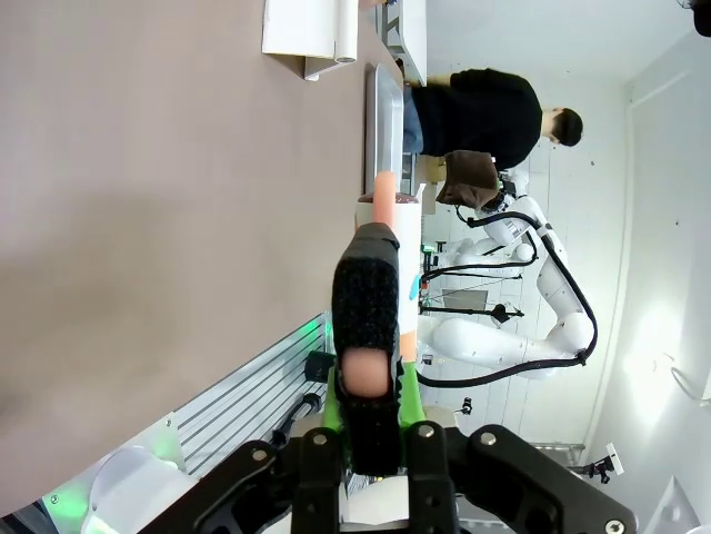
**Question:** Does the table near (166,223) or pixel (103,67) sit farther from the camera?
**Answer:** the table near (166,223)

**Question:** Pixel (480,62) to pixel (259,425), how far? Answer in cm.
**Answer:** 415.8 cm

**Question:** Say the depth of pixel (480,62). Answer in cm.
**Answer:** 363.6 cm

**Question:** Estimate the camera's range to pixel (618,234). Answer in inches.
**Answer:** 139.6 in

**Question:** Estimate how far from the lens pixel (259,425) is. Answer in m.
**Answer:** 0.758 m

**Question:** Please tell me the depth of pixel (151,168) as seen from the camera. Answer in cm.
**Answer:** 27.2 cm

